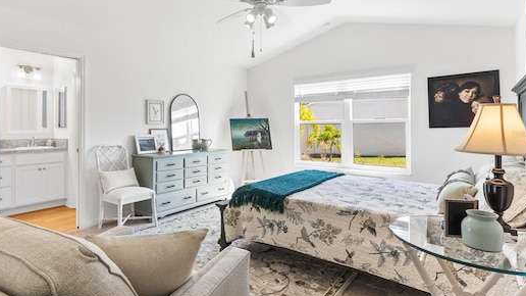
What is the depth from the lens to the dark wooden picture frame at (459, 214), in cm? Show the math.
Opposite edges: (460, 199), (460, 236)
Actual size across the line of sight ≈ 17.9 cm
Apparent size = 236 − 199 = 37 px
Focal length ≈ 310 px
Distance from the camera = focal length × actual size / apparent size = 310 × 17.9 / 37 = 150.0 cm
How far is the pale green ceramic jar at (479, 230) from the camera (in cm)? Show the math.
Opposite edges: (482, 210), (483, 251)
Actual size across the line of sight ≈ 17.8 cm
Apparent size = √((483 − 482)² + (251 − 210)²) = 41 px
Distance from the camera = focal length × actual size / apparent size = 310 × 17.8 / 41 = 134.6 cm
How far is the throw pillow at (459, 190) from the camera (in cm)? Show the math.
Opposite edges: (436, 198), (475, 177)
Actual size across the line of sight ≈ 29.6 cm
Apparent size = √((475 − 436)² + (198 − 177)²) = 44 px
Distance from the camera = focal length × actual size / apparent size = 310 × 29.6 / 44 = 208.5 cm
